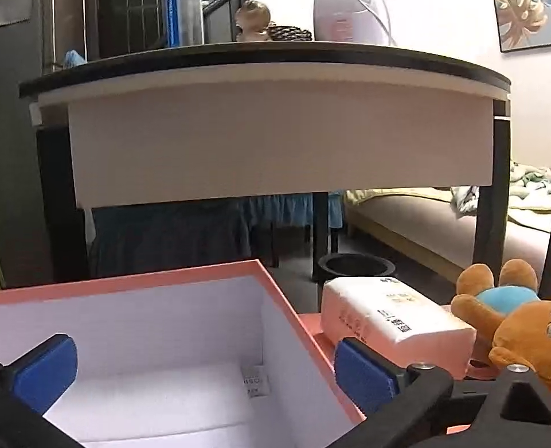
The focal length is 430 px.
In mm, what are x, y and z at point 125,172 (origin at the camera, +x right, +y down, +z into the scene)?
(-194, -69, 537)

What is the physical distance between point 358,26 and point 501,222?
419 mm

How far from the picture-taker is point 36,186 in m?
1.570

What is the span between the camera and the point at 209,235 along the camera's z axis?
1166 millimetres

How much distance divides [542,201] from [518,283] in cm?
105.8

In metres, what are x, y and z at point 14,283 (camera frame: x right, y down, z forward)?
(-1.150, 0.261, 1.648)

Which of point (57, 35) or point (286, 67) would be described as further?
point (57, 35)

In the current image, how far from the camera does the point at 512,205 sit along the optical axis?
127.4 cm

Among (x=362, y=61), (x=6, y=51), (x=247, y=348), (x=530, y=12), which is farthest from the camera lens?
(x=530, y=12)

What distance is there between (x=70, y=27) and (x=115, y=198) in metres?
1.621

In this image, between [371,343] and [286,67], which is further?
[286,67]

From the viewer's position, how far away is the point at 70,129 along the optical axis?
0.512 m

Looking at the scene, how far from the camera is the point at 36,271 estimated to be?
1.653m

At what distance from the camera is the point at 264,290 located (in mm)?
380

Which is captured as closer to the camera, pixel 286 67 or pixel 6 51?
pixel 286 67

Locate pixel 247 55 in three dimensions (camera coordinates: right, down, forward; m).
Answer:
(-0.026, -0.185, 0.450)

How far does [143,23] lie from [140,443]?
235.0cm

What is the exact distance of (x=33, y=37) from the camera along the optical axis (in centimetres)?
145.6

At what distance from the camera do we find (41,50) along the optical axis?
1.478m

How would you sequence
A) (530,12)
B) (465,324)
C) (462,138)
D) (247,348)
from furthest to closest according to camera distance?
1. (530,12)
2. (462,138)
3. (247,348)
4. (465,324)

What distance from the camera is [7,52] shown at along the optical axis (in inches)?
56.78

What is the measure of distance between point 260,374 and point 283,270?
1.530 m

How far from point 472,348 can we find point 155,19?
93.58 inches
